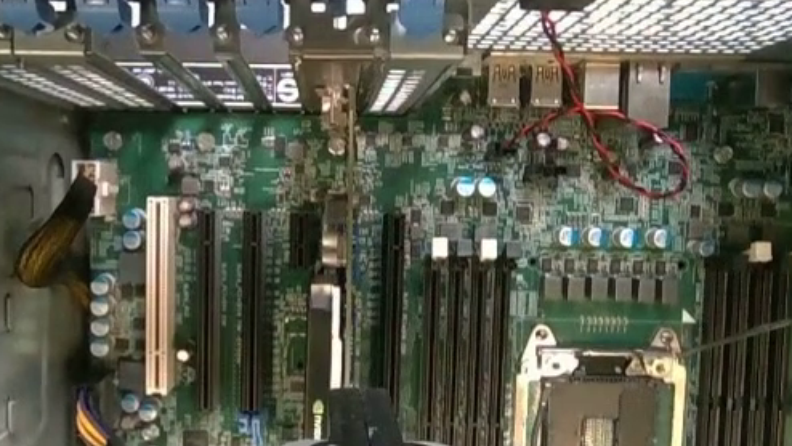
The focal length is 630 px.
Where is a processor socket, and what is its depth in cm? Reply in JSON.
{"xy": [600, 422], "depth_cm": 28.1}
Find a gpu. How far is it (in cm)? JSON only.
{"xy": [332, 305], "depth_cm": 21.4}
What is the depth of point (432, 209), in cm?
28.0
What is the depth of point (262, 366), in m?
0.284
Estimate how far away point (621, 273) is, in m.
0.278
